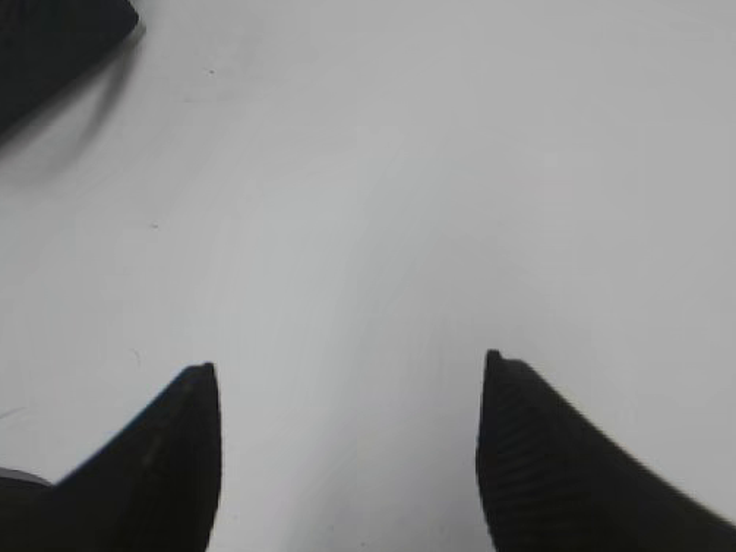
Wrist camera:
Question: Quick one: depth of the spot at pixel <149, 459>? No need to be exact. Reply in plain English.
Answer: In this image, the depth of the spot at pixel <149, 459> is roughly 9 cm.

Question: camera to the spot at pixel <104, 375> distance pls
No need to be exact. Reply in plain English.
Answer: The depth of the spot at pixel <104, 375> is 35 cm.

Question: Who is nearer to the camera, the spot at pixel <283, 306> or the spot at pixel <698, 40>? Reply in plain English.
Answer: Between the spot at pixel <283, 306> and the spot at pixel <698, 40>, the lens is nearest to the spot at pixel <283, 306>.

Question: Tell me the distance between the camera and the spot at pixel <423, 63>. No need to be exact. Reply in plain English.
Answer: The z-distance from the camera to the spot at pixel <423, 63> is 48 cm.

